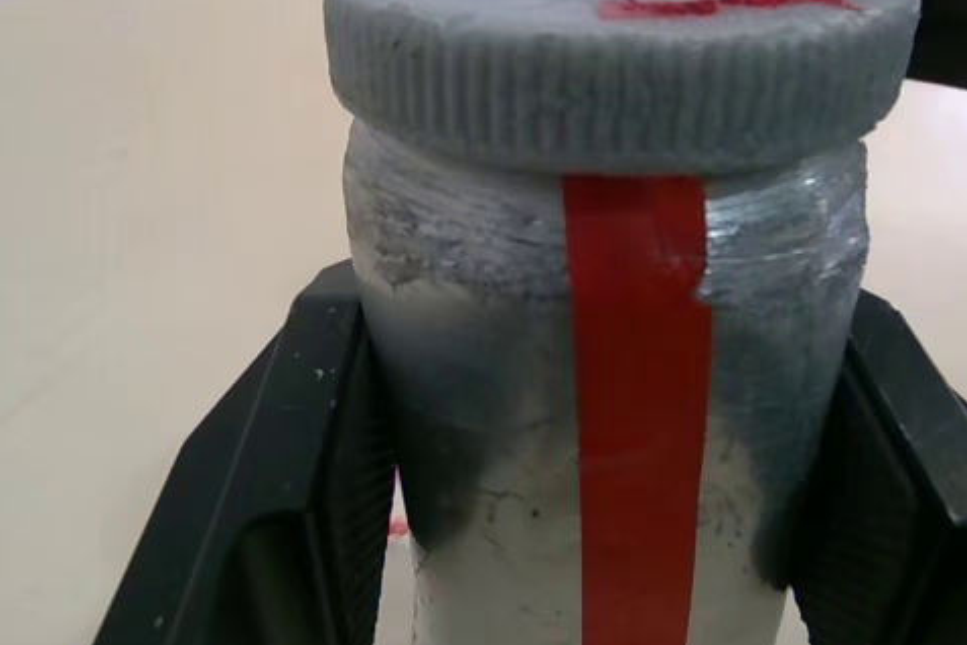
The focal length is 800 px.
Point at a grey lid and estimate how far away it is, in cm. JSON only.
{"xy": [623, 39], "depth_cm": 5.3}
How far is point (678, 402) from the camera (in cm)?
6.0
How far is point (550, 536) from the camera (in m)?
0.067
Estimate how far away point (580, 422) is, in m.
0.061
